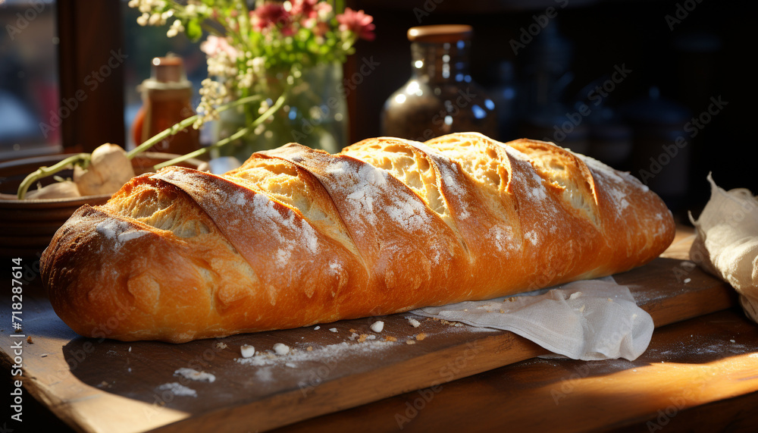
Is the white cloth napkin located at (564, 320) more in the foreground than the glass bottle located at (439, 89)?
Yes.
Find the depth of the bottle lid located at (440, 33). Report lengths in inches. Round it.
Approximately 30 inches.
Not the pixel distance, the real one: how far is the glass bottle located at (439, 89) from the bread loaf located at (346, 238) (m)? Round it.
Approximately 0.23 meters.
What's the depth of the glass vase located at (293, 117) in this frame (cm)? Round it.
Approximately 83 centimeters.
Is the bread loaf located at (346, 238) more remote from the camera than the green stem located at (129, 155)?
No.
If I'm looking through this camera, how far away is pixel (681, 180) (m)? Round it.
Approximately 1.03 meters.
